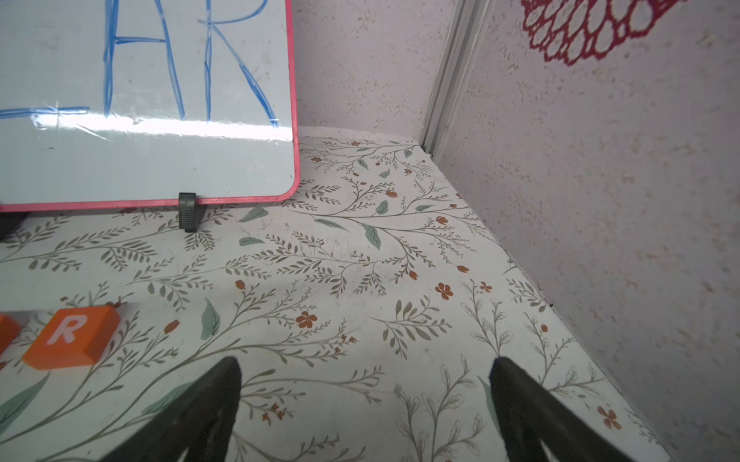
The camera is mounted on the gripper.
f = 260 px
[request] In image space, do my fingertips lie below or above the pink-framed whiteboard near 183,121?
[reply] Below.
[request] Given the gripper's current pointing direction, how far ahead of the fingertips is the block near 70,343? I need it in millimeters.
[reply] 44 millimeters.
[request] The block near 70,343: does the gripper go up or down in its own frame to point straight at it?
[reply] Down.
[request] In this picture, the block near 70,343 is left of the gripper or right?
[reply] Left.
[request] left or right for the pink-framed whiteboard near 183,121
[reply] Left.
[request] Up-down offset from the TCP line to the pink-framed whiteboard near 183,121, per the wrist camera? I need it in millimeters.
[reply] Up 63 millimeters.
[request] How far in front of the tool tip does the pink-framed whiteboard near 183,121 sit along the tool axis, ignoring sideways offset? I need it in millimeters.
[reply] 191 millimeters.
